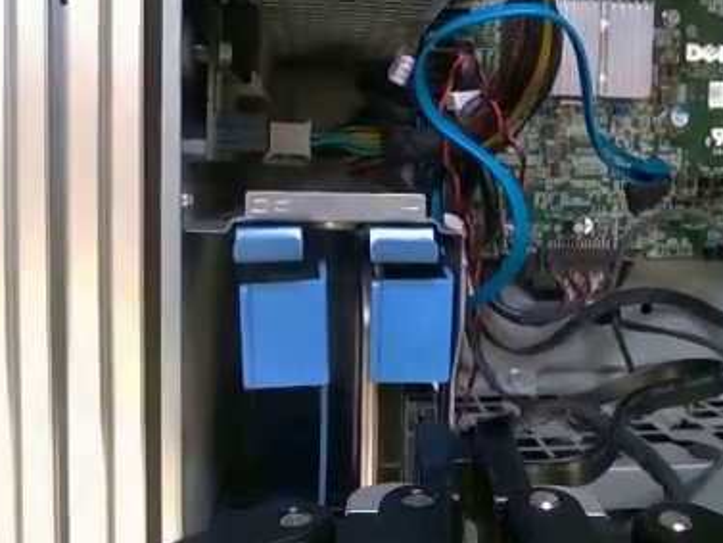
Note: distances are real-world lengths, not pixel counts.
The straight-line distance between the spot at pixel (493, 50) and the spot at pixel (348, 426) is 16 centimeters.
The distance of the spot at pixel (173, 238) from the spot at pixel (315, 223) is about 3 centimeters.
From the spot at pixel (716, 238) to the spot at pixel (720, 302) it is 3 centimeters.
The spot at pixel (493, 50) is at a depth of 29 centimeters.
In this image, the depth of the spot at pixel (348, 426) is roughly 21 centimeters.
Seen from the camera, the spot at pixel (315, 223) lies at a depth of 19 centimeters.
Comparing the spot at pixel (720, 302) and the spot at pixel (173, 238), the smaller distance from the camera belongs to the spot at pixel (173, 238).
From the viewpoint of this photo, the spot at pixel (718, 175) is 33 centimeters away.
